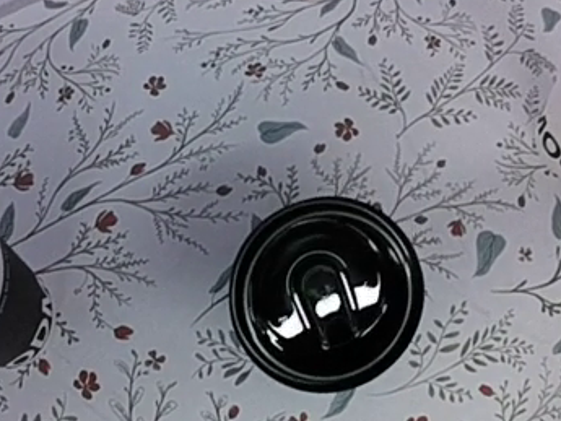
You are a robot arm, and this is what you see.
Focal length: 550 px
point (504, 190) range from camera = 35.3 centimetres
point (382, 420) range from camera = 30.1 centimetres
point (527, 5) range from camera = 41.9 centimetres
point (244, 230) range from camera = 34.8 centimetres
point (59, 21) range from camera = 42.0 centimetres
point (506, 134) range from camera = 37.1 centimetres
